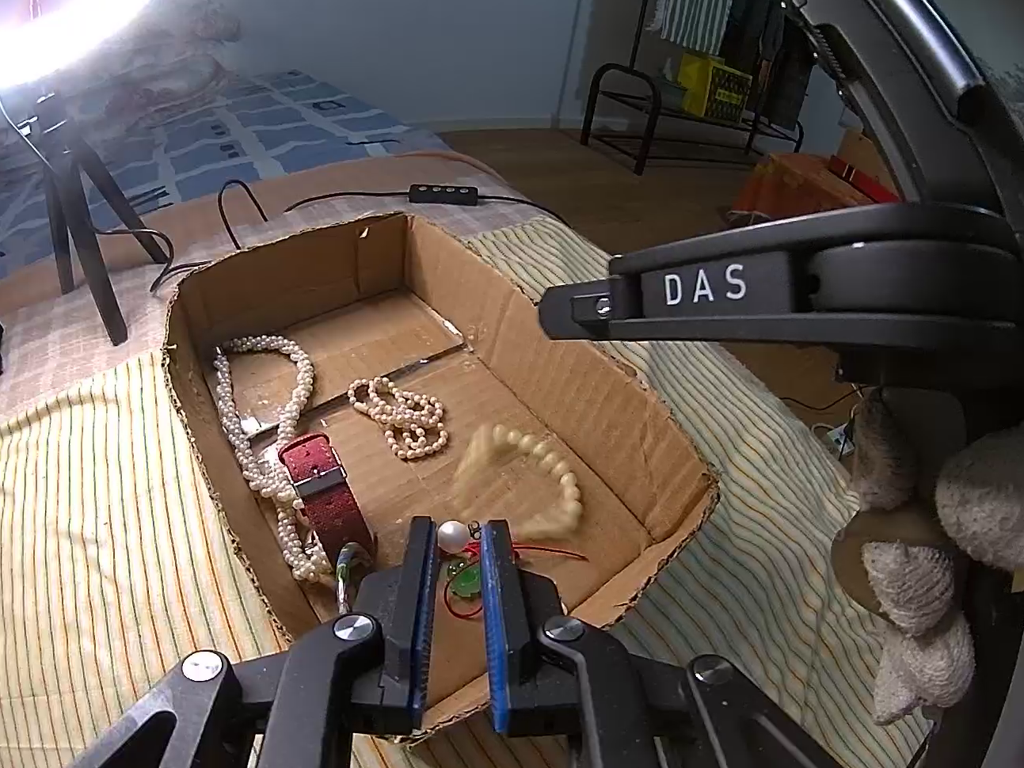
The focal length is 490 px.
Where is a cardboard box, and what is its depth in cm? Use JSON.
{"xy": [394, 297], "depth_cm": 33.3}
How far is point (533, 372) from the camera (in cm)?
26.7
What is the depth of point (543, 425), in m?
0.270
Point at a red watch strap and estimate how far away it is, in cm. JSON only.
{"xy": [319, 479], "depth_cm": 17.0}
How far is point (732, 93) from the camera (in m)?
1.548
